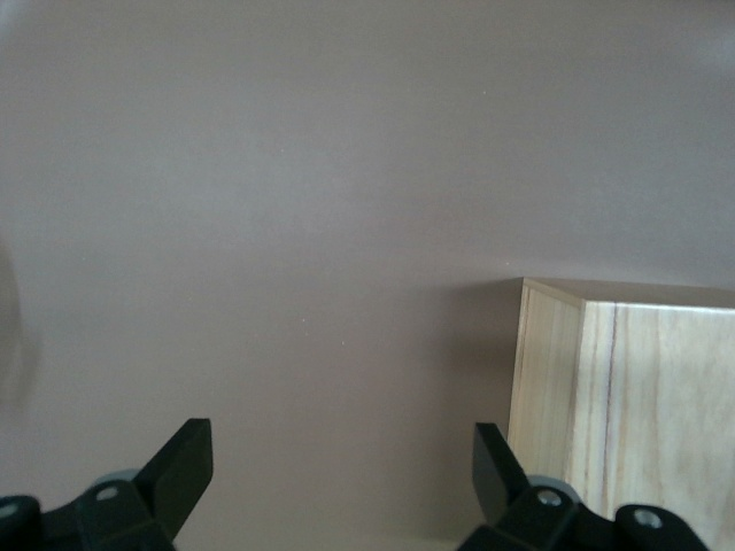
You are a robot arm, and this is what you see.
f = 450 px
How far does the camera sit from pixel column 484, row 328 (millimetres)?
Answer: 634
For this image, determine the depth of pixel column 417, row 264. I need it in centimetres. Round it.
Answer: 63
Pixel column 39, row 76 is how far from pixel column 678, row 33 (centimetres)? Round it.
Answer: 88
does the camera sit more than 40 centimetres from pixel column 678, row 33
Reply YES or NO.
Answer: YES
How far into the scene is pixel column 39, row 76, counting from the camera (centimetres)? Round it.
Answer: 63
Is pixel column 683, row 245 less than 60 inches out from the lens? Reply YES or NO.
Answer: YES
